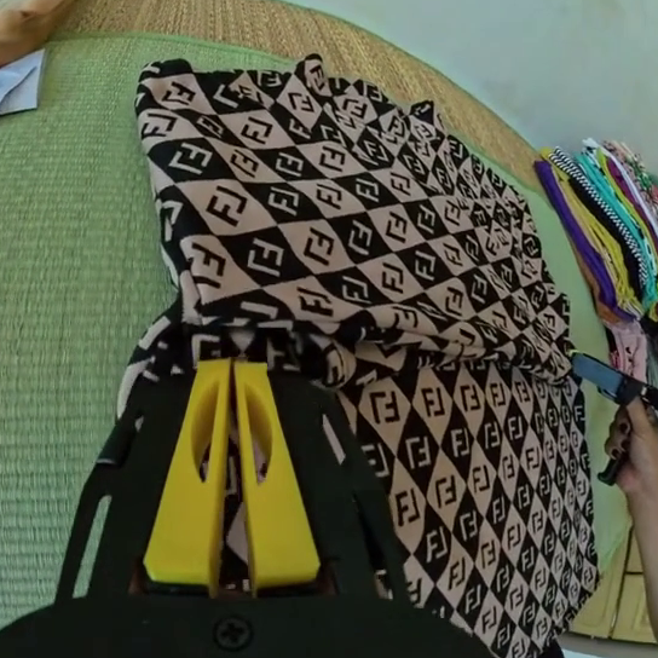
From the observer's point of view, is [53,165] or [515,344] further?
[515,344]

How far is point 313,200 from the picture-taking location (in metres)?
0.27

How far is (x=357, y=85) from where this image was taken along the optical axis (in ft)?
1.29

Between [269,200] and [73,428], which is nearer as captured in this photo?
[73,428]

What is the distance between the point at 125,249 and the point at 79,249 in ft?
0.11

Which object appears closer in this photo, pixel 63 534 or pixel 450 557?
pixel 63 534

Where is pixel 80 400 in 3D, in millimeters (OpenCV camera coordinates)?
(-142, 39, 158)

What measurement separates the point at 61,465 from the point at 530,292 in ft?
1.75

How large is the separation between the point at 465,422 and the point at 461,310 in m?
0.10

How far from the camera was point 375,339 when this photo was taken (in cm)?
24.3

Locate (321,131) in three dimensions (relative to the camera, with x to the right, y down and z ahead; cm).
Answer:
(0.2, -20.7, 33.5)

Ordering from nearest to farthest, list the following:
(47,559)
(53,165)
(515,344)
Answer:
1. (47,559)
2. (53,165)
3. (515,344)

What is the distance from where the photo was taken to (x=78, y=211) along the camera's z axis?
0.635 feet

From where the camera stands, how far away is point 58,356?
6.24 inches

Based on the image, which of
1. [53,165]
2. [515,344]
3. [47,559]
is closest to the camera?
[47,559]

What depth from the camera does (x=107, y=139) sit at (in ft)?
0.74

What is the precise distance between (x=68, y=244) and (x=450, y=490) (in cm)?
35.0

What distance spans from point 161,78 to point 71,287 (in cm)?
19.8

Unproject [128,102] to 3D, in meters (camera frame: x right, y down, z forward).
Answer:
(-0.169, -0.225, 0.249)

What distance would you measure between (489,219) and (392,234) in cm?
22.7

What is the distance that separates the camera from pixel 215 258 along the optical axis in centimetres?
19.5

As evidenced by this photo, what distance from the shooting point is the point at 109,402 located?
167 mm

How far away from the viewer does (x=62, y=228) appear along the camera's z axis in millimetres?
183
